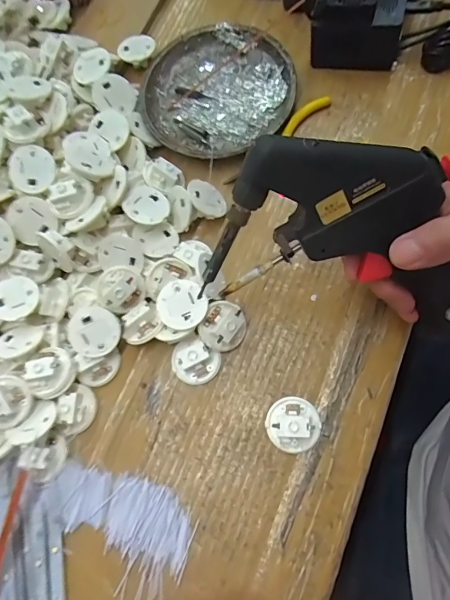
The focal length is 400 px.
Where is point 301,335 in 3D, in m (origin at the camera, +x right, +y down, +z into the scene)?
(0.060, 0.028, 0.314)

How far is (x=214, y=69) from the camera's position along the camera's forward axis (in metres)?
0.39

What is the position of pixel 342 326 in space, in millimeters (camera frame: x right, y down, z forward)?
(92, 21, 314)

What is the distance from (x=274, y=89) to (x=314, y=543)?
14.90 inches

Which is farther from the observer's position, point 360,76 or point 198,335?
point 360,76

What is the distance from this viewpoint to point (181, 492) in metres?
0.29

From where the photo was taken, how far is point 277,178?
21.5cm

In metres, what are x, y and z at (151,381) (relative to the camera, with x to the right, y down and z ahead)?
(-0.059, 0.065, 0.321)

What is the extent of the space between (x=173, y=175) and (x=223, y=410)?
20.2 centimetres

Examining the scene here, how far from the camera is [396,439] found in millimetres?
472

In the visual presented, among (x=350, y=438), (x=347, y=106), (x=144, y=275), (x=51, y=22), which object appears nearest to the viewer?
(x=350, y=438)

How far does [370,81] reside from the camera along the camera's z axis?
36.7cm

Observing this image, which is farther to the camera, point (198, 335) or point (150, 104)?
point (150, 104)

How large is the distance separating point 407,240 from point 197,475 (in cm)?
21.6

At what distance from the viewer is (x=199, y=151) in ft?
1.21

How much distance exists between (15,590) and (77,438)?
106 mm

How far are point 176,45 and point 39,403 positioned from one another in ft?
1.15

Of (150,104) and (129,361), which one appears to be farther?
(150,104)

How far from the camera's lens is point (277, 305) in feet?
1.07

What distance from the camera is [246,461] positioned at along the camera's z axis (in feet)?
0.97

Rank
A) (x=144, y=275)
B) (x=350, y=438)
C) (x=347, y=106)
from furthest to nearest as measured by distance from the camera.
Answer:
(x=347, y=106), (x=144, y=275), (x=350, y=438)

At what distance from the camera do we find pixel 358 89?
36.8 centimetres

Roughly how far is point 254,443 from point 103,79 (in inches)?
13.58
